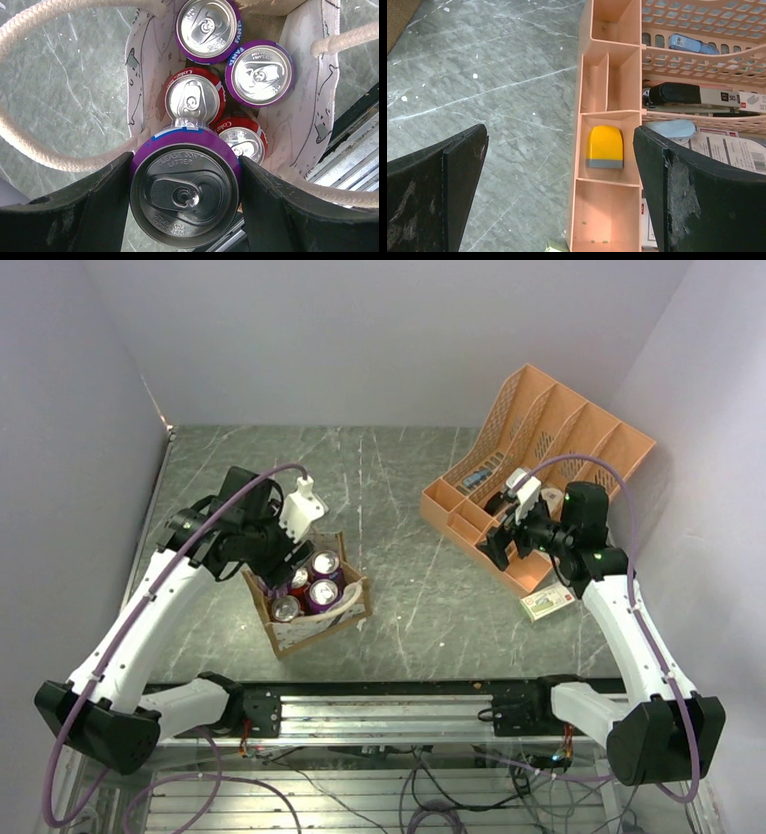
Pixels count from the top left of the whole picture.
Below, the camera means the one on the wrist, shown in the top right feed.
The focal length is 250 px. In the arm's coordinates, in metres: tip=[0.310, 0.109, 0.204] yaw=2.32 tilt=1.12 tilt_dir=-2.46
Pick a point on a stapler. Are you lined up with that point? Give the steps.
Stapler: at (678, 94)
Going straight down, the gripper lands at: (547, 144)
Offset right in the picture ~ 0.165 m
Offset up in the picture ~ 0.063 m
Picture right, in the arm's axes = (cos(yaw), sin(yaw)) = (cos(2.32), sin(2.32)) = (-0.681, 0.732)
Picture up, in the arm's axes = (-sin(yaw), cos(yaw)) = (-0.732, -0.681)
Move = offset right * picture right + offset up * picture up = 0.165 * (-0.681, 0.732) + 0.063 * (-0.732, -0.681) = (-0.158, 0.078) m
Target = tip + move = (0.310, 0.109) + (-0.158, 0.078) = (0.152, 0.187) m
Length of the move = sqrt((-0.158)**2 + 0.078**2) = 0.176 m
Lined up (within 0.02 m)? 0.176 >= 0.02, so no
